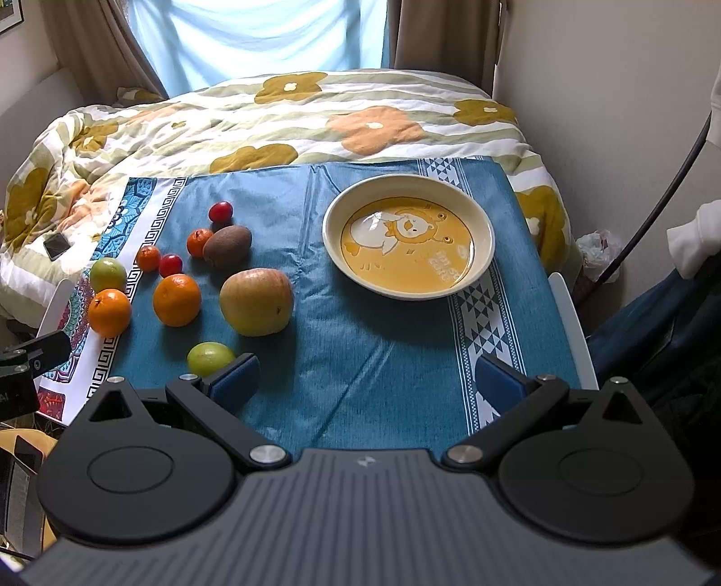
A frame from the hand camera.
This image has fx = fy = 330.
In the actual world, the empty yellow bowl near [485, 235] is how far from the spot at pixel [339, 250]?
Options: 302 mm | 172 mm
172 mm
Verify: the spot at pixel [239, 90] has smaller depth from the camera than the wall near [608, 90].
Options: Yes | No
No
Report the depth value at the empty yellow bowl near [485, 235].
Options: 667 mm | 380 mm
380 mm
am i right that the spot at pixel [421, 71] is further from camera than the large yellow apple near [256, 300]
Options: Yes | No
Yes
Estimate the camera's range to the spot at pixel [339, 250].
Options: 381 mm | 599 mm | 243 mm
381 mm
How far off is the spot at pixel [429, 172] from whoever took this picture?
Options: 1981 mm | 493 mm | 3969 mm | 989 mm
493 mm
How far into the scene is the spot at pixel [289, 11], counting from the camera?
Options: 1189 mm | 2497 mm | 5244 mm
1189 mm
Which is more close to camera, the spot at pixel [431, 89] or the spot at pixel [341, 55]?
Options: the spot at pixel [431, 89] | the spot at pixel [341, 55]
the spot at pixel [431, 89]
